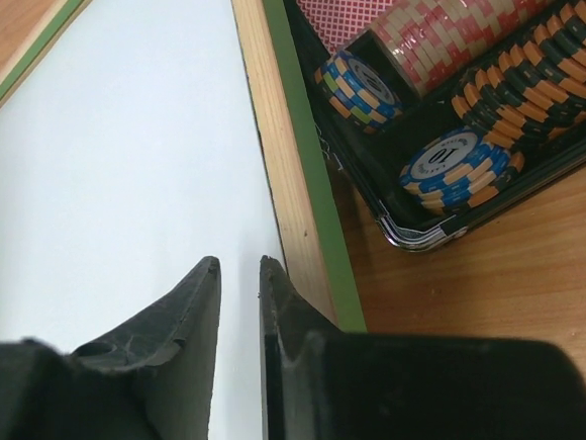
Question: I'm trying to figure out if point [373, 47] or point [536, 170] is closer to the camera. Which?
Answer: point [536, 170]

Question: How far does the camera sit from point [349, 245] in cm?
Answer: 21.6

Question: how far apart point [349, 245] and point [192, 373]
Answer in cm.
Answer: 13.5

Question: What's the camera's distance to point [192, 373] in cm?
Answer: 9.2

